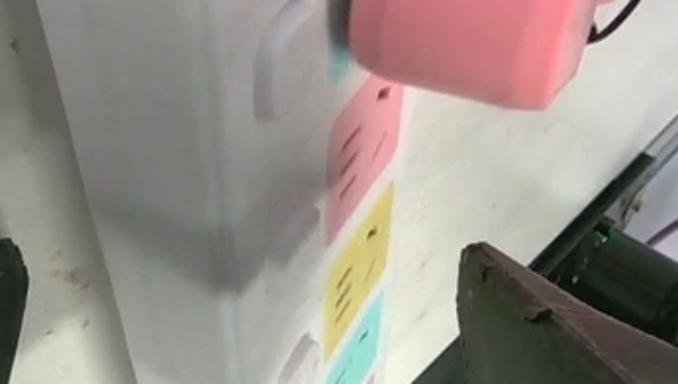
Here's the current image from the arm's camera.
Question: Need depth of the point at (26,159) from the camera.
Answer: 14.6 cm

Question: Are the camera and the point at (67,0) less than 16 cm apart?
Answer: yes

Question: How far off is the point at (392,279) from whoever took this picture?
Answer: 32.8 cm

Question: Camera-to-point at (526,383) range?
Answer: 11.4 cm

Question: Depth reading at the point at (371,32)?
Answer: 12.4 cm

Question: Checking: how far is the point at (85,306) from my camera right now?
Answer: 18.2 cm

Question: Checking: how far is the point at (512,140) from my camera right now?
Answer: 35.7 cm

